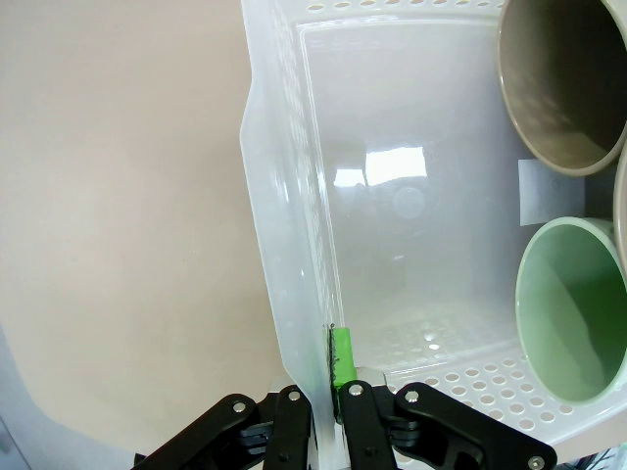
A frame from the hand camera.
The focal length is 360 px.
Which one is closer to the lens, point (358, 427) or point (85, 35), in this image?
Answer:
Point (358, 427).
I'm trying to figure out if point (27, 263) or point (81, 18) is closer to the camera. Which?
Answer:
Point (81, 18).
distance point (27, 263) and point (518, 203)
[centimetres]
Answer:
About 42.8 centimeters.
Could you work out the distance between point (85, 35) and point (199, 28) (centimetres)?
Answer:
About 11.3 centimeters.
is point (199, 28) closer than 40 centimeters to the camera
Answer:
Yes.
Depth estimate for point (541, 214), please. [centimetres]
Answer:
About 20.3 centimeters.
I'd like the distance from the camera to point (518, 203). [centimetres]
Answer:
About 20.3 centimeters.
